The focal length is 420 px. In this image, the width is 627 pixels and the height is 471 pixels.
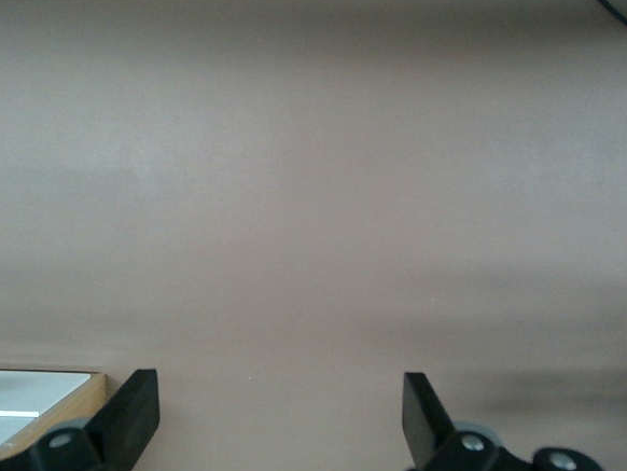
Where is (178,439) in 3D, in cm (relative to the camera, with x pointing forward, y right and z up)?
(55.5, -18.0, -27.1)

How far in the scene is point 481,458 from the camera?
3.91 inches

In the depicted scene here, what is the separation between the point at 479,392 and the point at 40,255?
598 mm

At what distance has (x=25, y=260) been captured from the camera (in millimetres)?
540

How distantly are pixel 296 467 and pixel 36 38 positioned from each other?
64.7cm

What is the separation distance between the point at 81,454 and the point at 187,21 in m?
0.528

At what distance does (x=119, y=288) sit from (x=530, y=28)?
24.00 inches

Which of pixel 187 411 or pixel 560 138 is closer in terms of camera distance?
pixel 560 138

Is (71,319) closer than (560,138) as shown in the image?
No

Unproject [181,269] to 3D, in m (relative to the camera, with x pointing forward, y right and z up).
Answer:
(0.535, -0.170, -0.044)

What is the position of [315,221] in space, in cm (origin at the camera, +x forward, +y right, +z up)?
(52.5, 0.2, 1.8)

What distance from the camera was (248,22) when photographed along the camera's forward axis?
508 mm

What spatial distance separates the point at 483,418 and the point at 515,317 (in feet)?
0.456

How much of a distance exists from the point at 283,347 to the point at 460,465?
1.502 ft

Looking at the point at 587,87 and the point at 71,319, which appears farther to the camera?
the point at 71,319

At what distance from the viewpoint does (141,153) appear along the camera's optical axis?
524mm

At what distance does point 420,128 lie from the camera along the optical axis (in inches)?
20.18

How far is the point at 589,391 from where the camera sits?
535 mm

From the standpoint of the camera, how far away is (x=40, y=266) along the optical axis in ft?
1.773

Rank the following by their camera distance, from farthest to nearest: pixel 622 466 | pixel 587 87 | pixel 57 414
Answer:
pixel 622 466 > pixel 587 87 > pixel 57 414

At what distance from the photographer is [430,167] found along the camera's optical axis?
51.6 cm

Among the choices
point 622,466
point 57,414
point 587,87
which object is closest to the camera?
point 57,414

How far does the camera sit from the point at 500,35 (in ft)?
1.644
